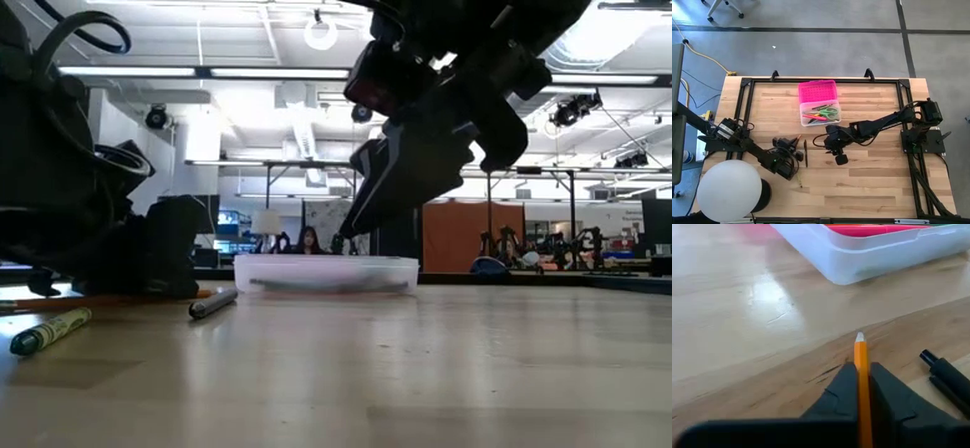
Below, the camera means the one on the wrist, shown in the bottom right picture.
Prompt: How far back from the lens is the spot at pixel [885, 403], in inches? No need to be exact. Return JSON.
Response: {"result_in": 3}

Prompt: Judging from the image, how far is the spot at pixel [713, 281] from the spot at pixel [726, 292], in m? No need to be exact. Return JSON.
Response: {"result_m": 0.02}

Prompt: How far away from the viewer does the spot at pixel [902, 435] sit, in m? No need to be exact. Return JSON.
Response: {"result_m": 0.05}

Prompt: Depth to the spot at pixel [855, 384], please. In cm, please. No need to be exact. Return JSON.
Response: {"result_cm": 8}

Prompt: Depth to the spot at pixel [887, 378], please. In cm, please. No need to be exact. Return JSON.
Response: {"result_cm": 8}

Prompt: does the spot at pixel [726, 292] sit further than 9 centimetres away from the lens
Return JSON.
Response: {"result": true}

